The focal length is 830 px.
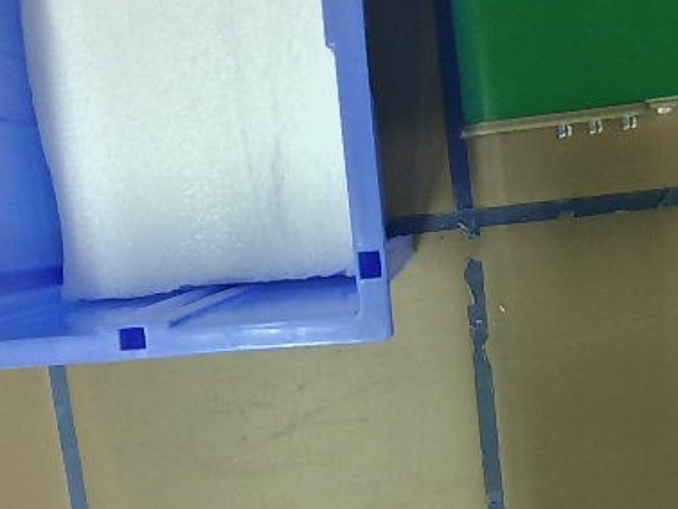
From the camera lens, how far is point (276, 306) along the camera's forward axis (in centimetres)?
36.3

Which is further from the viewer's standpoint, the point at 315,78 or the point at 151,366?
the point at 151,366

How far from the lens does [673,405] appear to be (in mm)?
434

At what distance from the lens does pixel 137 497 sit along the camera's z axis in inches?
19.07

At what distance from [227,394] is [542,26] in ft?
0.842

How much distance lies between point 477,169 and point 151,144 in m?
0.167

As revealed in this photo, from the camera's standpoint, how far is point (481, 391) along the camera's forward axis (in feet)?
1.477

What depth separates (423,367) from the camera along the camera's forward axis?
45.4 cm

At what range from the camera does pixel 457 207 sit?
0.445 metres

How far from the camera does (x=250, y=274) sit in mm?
432

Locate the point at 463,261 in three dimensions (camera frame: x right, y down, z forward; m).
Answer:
(0.067, 0.004, 0.447)

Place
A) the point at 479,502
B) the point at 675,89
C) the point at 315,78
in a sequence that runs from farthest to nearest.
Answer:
1. the point at 479,502
2. the point at 315,78
3. the point at 675,89

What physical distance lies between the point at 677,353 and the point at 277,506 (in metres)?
0.239

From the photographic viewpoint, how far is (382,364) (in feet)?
1.501

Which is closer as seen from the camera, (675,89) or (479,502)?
(675,89)

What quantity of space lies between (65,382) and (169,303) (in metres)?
0.115

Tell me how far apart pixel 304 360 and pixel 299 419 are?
0.112ft

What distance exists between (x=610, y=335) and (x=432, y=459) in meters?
0.120

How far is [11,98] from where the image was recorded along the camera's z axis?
42.9cm

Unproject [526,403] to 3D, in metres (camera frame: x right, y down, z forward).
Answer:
(0.103, 0.082, 0.447)

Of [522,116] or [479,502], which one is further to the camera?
[479,502]

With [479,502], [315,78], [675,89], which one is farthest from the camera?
[479,502]

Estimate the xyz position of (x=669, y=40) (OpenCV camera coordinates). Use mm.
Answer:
(142, -92, 357)
